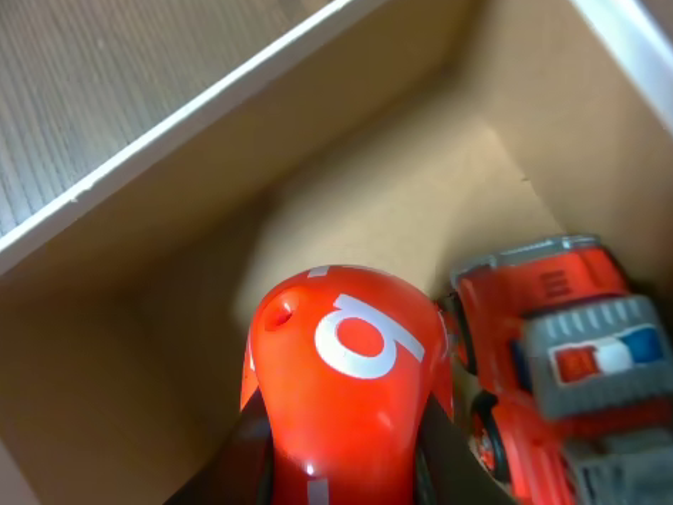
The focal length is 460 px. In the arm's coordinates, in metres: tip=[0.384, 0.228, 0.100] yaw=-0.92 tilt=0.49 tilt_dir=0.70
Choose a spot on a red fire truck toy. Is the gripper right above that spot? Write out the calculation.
Red fire truck toy: pixel (582, 440)
Where the gripper would land: (339, 416)
Error right in the image ≈ 0.069 m
Error up in the image ≈ -0.017 m
Image right, in the arm's axes = (cos(yaw), sin(yaw)) = (cos(-0.92), sin(-0.92)) = (0.606, -0.796)
Image up, in the arm's axes = (-sin(yaw), cos(yaw)) = (0.796, 0.606)
Move = error right * image right + error up * image up = 0.069 * (0.606, -0.796) + (-0.017) * (0.796, 0.606) = (0.028, -0.065) m
Target = tip + move = (0.384, 0.228) + (0.028, -0.065) = (0.412, 0.163) m
Length of the move = sqrt(0.028^2 + (-0.065)^2) = 0.071 m
Lined up (within 0.02 m)? 0.071 >= 0.02, so no
